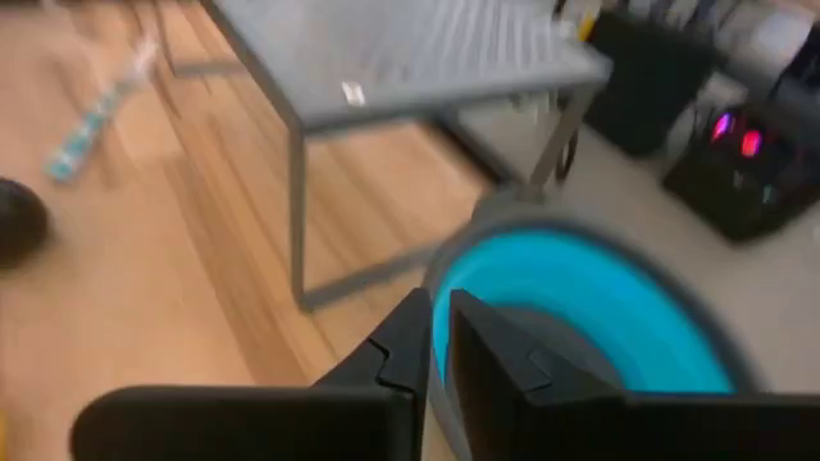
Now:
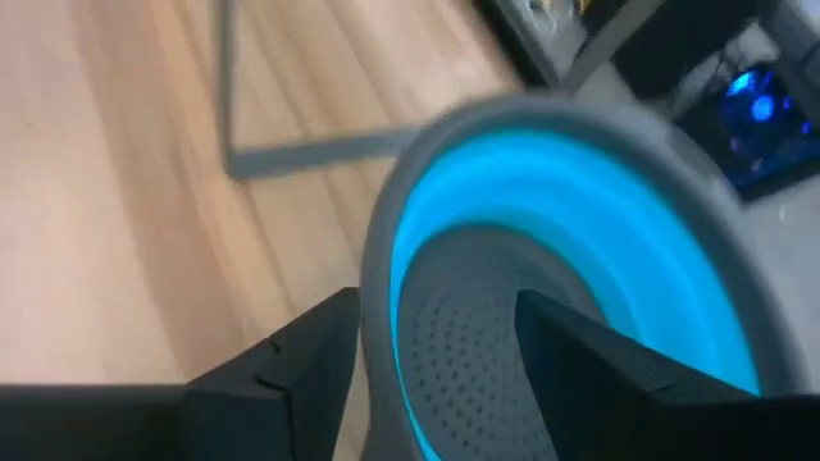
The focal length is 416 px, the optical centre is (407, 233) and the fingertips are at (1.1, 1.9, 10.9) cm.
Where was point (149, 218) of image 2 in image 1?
[254, 349]
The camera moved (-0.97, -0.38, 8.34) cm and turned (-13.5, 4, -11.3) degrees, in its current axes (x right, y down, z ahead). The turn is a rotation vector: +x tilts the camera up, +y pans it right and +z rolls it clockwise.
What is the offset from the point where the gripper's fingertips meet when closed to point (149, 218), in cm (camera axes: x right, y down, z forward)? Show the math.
Match in image 1: (254, 349)
Lens distortion: small
Corrected for the turn = (254, 349) rotated by (13.5, -4, 11.3) degrees = (215, 216)
Parallax in x = 215 − 149 = 66 px
Pixels from centre = 215 − 407 = -192 px
Depth = (focal length × move right − pixels from centre × move ahead) / parallax = (416 × (-0.97) − (-192) × 8.34) / 66 = (-403.52 − (-1601.28)) / 66 = 1197.76 / 66 = 18.1 cm
Right of the camera = (x − centre x) × depth / focal length = (149 − 407) × 18.1 / 416 = -11.2 cm
Down from the camera = (y − centre y) × depth / focal length = (218 − 233) × 18.1 / 416 = -0.7 cm
From the fingertips = (right, down, depth) − fingertips = (-11.2, -0.7, 18.1) − (1.1, 1.9, 10.9) = (-12.3, -2.6, 7.2) cm
Would the fingertips close on that exact spot? no
